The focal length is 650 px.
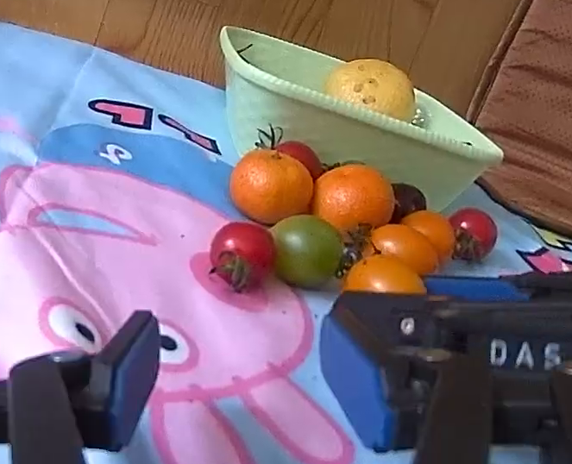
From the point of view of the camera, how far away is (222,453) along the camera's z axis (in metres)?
0.170

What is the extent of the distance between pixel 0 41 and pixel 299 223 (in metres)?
0.268

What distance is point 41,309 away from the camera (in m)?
0.181

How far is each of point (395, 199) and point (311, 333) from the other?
12.1 cm

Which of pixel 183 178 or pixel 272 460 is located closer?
pixel 272 460

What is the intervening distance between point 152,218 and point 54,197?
42mm

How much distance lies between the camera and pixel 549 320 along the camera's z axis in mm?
158

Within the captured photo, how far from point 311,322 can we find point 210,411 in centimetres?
7.1

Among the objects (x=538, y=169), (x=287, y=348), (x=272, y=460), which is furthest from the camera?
(x=538, y=169)

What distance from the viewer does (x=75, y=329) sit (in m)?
0.177

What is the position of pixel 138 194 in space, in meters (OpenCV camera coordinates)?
(-0.065, -0.016, 0.277)

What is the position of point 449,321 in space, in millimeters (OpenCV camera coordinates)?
(46, 26, 177)

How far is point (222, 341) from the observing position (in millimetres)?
212

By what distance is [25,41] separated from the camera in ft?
1.327

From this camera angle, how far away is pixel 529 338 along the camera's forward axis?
0.155 m

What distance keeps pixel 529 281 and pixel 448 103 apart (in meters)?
0.366

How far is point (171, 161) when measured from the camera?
12.49 inches

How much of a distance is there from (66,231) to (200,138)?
14.6 cm

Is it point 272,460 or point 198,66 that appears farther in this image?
point 198,66

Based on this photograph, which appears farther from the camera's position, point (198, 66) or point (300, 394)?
point (198, 66)

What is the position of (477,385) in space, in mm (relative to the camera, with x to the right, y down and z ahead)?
(30, 24, 94)

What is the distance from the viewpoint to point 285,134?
335 millimetres

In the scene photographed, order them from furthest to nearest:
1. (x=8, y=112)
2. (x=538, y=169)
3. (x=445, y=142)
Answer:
(x=538, y=169) → (x=445, y=142) → (x=8, y=112)
